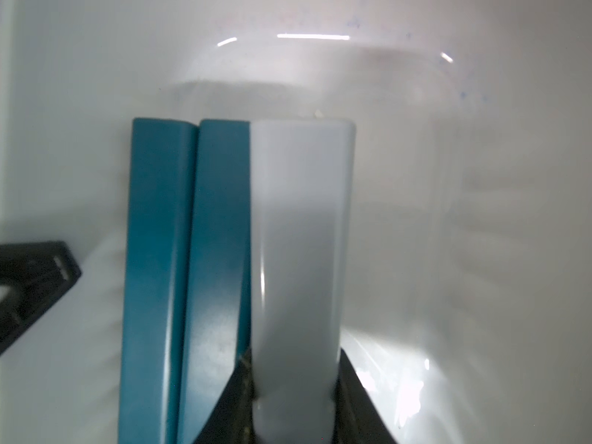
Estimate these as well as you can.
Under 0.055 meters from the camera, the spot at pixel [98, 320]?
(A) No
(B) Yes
(A)
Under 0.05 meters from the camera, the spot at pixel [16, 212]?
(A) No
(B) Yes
(A)
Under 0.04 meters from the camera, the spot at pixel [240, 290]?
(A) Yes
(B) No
(B)
